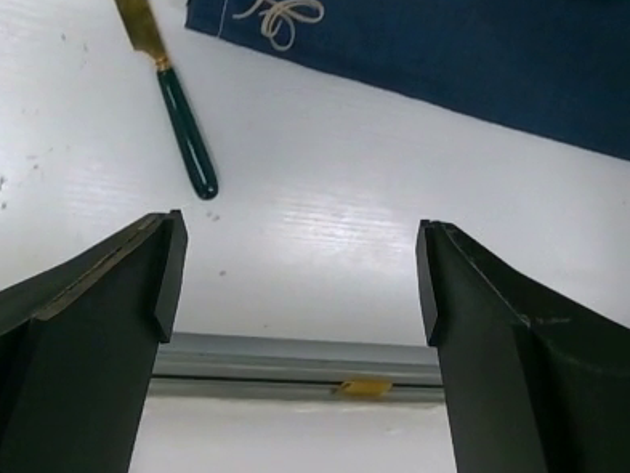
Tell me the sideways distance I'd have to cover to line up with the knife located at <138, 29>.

Estimate: 9.3 centimeters left.

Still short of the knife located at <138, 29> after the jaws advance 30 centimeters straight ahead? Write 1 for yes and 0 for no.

0

